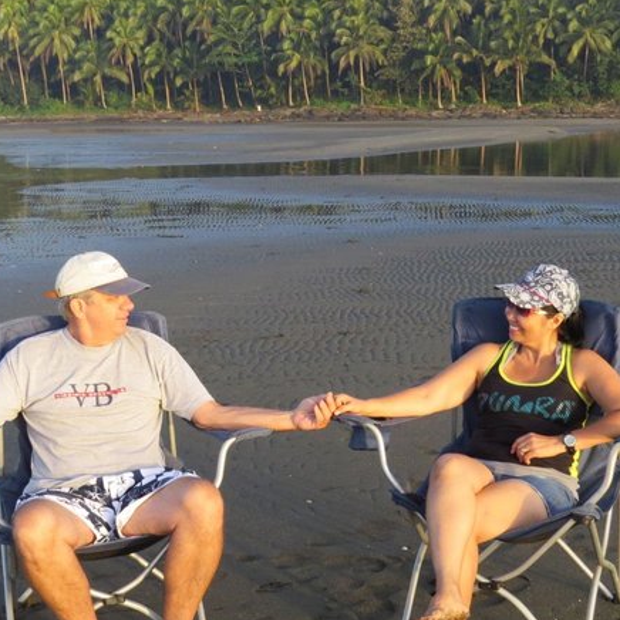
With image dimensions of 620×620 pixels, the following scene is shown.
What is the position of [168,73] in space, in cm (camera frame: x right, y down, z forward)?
(-913, -1526, 7343)

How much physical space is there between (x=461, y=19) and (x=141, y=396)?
65.1m

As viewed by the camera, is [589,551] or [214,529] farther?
[589,551]

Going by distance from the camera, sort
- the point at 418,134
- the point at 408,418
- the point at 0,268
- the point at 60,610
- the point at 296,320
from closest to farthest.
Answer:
the point at 60,610
the point at 408,418
the point at 296,320
the point at 0,268
the point at 418,134

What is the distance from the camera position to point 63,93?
7875 cm

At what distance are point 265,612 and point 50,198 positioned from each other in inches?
662

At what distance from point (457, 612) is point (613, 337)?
56.0 inches

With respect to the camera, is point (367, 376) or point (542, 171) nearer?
point (367, 376)

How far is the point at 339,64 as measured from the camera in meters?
68.2

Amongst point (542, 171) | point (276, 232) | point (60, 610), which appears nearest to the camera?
point (60, 610)

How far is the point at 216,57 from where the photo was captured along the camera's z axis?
227 feet

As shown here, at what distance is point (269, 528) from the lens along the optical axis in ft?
16.3

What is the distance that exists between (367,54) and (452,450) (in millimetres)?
62298

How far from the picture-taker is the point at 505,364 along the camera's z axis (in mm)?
4379

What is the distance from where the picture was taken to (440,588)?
11.8ft

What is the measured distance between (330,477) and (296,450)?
0.43m

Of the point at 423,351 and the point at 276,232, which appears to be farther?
the point at 276,232

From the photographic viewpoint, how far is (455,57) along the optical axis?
6282 cm

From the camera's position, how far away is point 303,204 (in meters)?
18.0

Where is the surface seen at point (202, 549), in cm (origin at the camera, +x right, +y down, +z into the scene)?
(-35, 78, 367)

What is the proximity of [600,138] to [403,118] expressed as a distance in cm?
2025

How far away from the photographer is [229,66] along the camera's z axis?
229ft

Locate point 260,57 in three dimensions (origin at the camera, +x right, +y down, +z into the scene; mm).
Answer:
(-2974, -15268, 68962)
